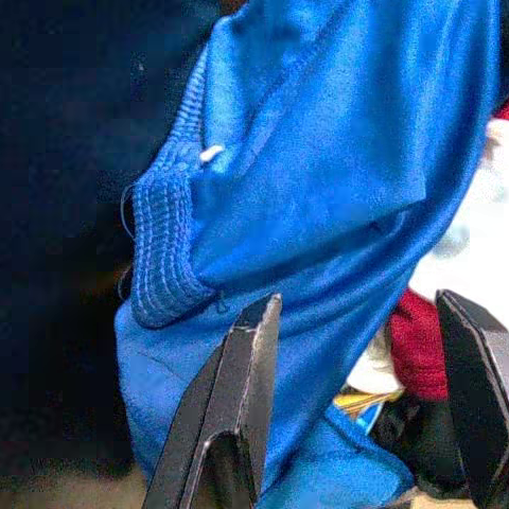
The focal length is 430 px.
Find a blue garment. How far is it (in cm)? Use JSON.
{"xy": [321, 159], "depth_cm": 16.4}
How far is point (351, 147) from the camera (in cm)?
16.1
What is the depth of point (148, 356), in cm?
18.5
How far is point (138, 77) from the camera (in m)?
0.189
